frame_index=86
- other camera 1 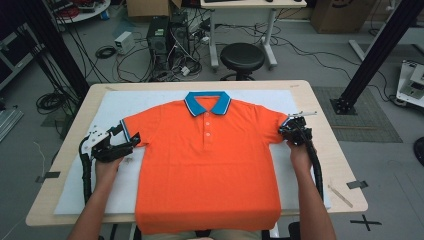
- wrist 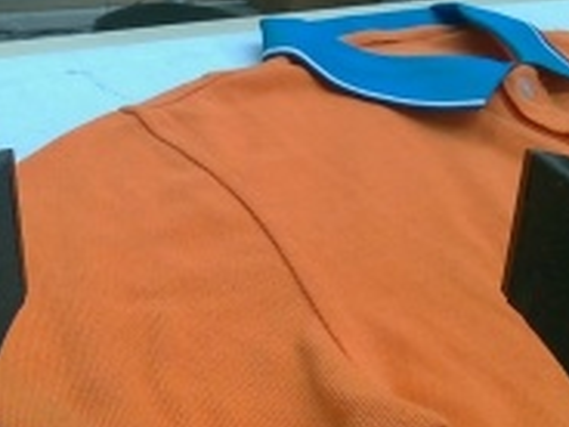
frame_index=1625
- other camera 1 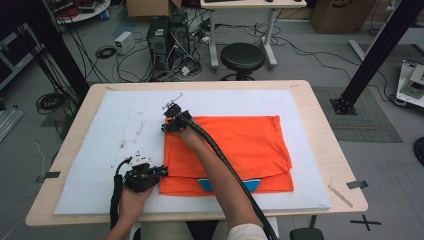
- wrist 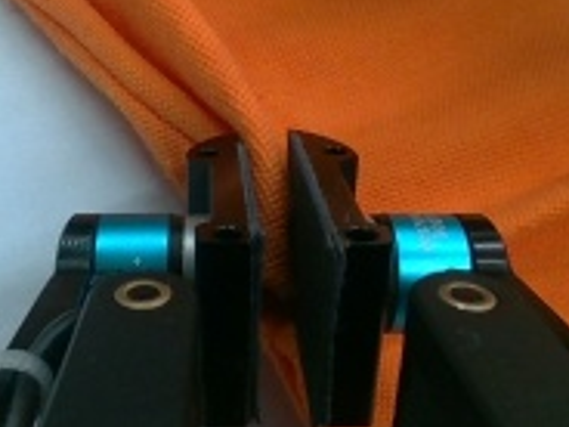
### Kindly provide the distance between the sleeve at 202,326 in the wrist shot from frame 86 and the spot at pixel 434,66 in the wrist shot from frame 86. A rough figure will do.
21 cm

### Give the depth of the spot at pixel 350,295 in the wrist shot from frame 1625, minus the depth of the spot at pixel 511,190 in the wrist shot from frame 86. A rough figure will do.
-20 cm

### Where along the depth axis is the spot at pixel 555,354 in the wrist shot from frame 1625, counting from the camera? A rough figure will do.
7 cm

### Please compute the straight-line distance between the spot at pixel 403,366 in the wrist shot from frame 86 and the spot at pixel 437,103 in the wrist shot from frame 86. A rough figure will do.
16 cm

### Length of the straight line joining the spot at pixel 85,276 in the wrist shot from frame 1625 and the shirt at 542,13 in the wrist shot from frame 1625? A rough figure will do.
12 cm

